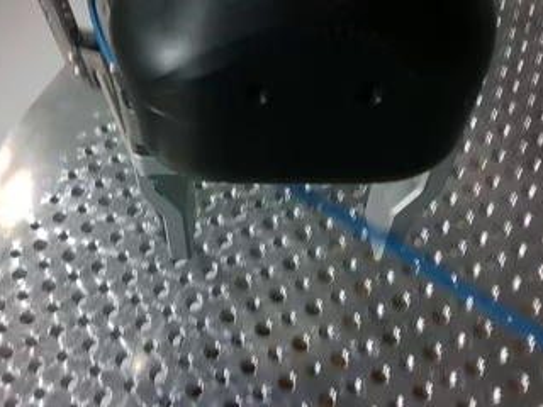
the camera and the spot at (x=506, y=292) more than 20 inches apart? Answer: no
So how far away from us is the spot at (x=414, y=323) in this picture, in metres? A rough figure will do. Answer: about 0.26 metres
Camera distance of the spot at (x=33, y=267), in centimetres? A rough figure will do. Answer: about 29 centimetres
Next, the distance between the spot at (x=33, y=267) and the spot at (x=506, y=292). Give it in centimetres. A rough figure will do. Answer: about 26 centimetres
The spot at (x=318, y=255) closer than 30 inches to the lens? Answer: yes
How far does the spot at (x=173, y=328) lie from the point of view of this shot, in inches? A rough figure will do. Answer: about 11 inches
